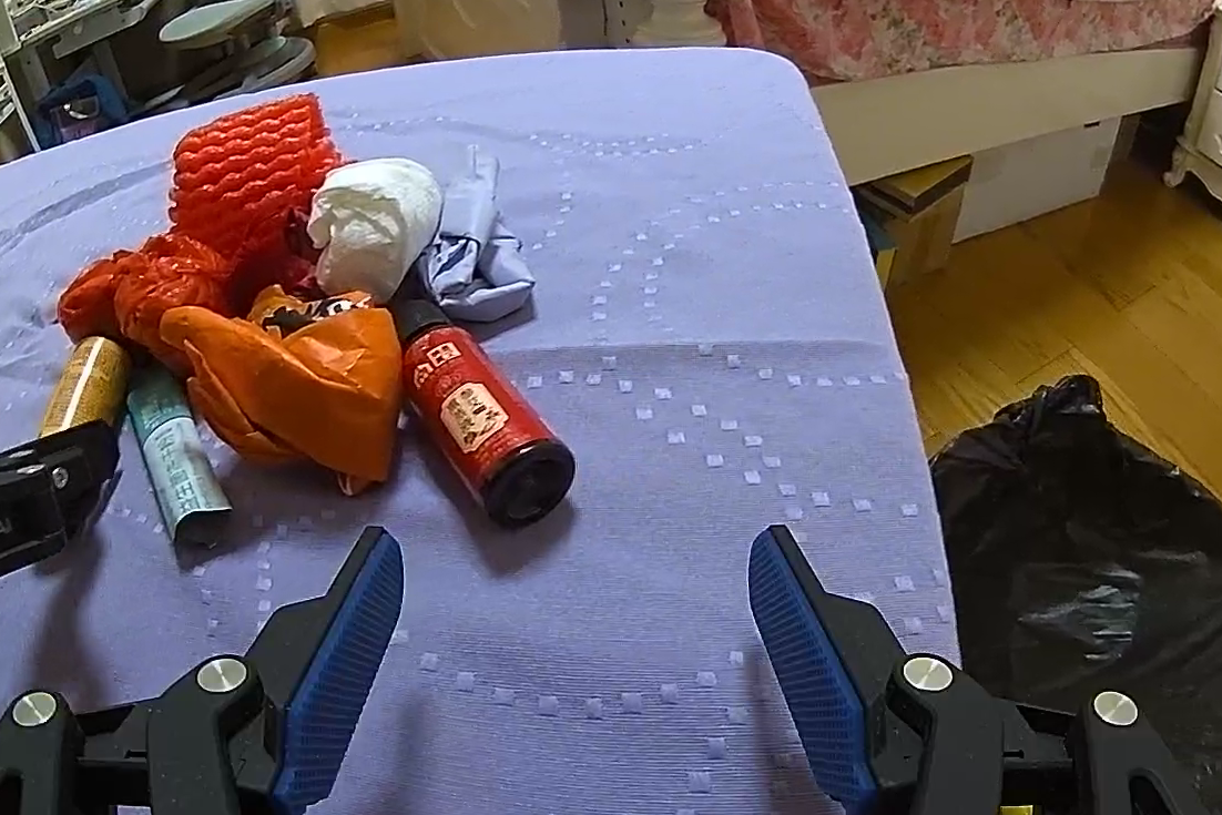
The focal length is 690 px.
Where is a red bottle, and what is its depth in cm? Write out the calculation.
Pixel: (479, 421)
Edge pixels: (433, 443), (505, 380)
Size in pixels = sqrt((505 - 433)^2 + (443 - 380)^2) = 96 px
Physical size ≈ 2.2 cm
Depth = focal length * physical size / size in pixels = 690 * 2.2 / 96 = 15.8 cm
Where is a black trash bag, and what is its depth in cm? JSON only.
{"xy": [1096, 567], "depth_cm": 29.2}
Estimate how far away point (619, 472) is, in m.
0.160
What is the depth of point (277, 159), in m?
0.214
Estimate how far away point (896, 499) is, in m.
0.143
